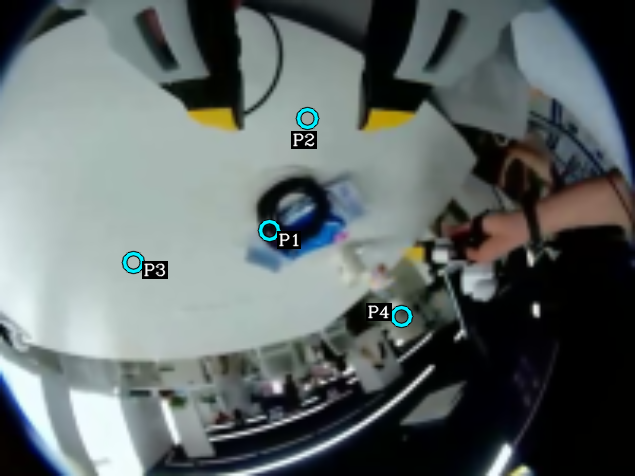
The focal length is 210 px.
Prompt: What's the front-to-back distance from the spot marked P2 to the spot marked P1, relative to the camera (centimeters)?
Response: 8.6 centimeters

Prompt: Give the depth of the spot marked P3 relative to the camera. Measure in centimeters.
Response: 25.6 centimeters

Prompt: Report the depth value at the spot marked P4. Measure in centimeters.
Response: 447.4 centimeters

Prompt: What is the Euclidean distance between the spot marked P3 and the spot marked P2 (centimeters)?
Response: 34.7 centimeters

